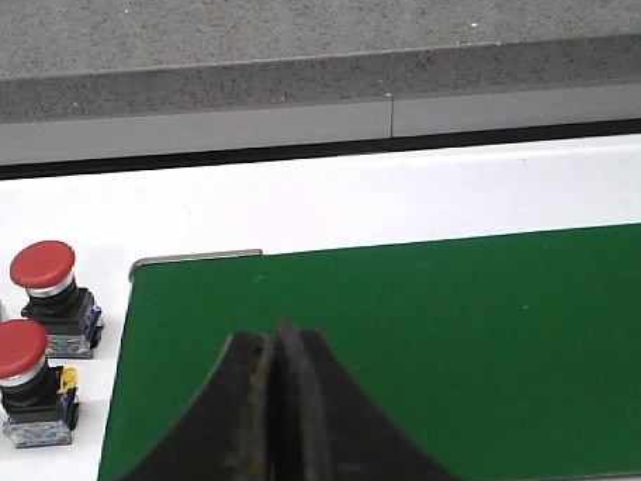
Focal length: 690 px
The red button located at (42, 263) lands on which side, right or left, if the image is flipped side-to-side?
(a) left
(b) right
b
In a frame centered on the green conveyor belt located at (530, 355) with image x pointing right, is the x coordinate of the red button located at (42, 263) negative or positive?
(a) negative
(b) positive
a
